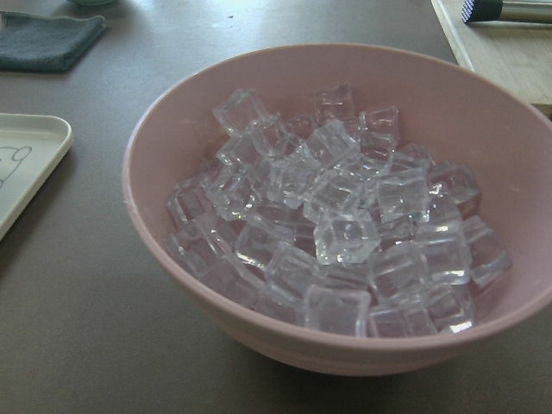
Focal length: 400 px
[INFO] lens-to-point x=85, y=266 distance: 25.2 centimetres
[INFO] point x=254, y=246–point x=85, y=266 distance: 12.8 centimetres
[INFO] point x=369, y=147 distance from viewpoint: 23.8 centimetres
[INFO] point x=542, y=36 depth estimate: 44.7 centimetres
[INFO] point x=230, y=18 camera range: 52.6 centimetres
